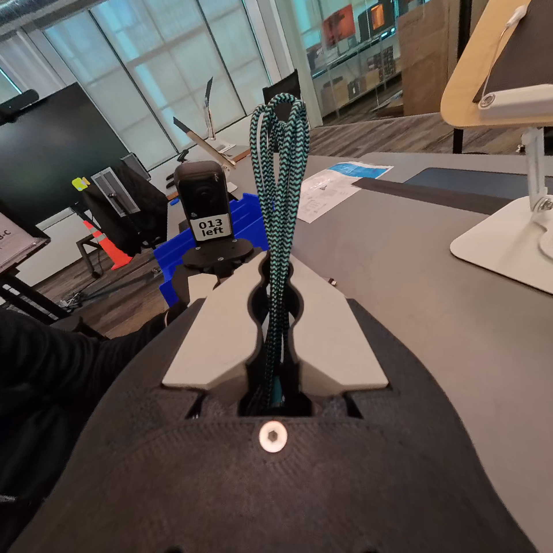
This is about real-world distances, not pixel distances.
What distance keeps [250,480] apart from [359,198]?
601 millimetres

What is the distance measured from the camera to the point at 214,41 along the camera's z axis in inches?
156.25

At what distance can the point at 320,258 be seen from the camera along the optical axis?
1.472 ft

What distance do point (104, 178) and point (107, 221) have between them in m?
0.476

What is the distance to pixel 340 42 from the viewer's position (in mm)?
4166

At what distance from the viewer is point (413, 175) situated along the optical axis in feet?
1.751

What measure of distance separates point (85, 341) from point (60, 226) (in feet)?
16.508

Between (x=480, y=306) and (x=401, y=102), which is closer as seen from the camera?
(x=480, y=306)

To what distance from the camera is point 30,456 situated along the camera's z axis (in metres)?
0.254

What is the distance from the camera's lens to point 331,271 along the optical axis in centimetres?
40.9

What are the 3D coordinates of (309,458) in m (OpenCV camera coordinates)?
(0.007, 0.036, 0.046)

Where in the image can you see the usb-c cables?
(279, 191)

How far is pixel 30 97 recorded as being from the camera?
96.50 inches

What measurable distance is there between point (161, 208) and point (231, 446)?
7.104 feet

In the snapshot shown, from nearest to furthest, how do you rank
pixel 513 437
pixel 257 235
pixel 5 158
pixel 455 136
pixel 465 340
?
pixel 513 437 < pixel 465 340 < pixel 257 235 < pixel 455 136 < pixel 5 158

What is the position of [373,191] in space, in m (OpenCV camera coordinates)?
(0.232, -0.203, 0.555)

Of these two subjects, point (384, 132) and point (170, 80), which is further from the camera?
point (170, 80)

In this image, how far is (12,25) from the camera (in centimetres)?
276.6
